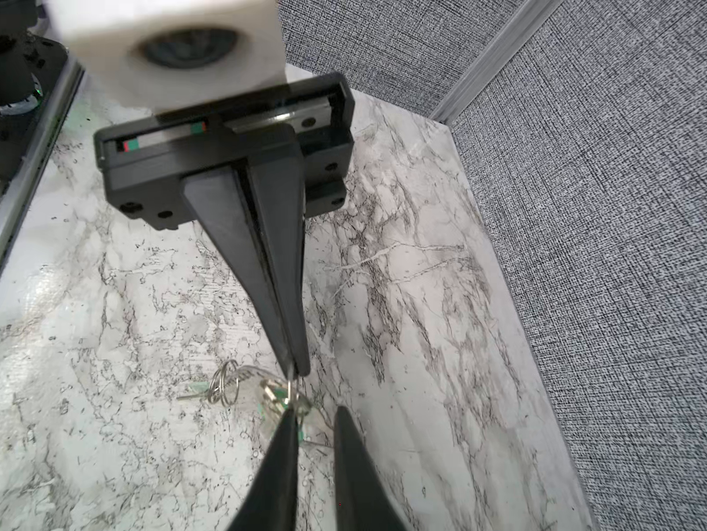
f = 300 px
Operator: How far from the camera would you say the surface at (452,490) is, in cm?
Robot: 37.2 centimetres.
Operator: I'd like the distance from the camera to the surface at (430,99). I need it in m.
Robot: 0.773 metres.
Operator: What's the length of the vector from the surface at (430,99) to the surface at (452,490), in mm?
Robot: 760 millimetres.
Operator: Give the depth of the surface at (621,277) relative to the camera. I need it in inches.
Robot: 19.8 inches.
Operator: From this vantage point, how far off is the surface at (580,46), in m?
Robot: 0.566 metres.
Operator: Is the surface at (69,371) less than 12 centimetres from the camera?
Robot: No.
